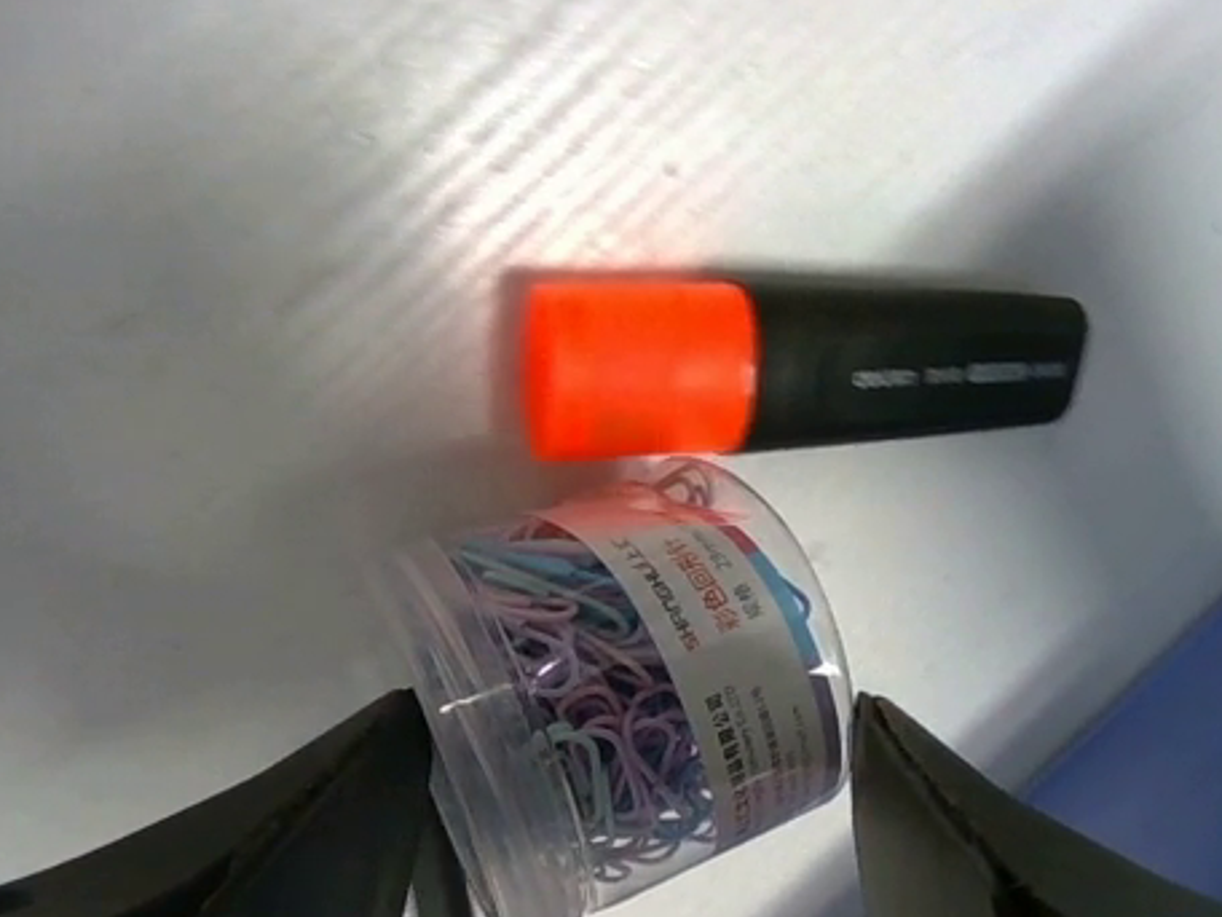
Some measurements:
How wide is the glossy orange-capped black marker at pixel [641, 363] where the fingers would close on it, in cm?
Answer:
2.6 cm
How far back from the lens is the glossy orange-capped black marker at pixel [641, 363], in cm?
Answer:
15.4 cm
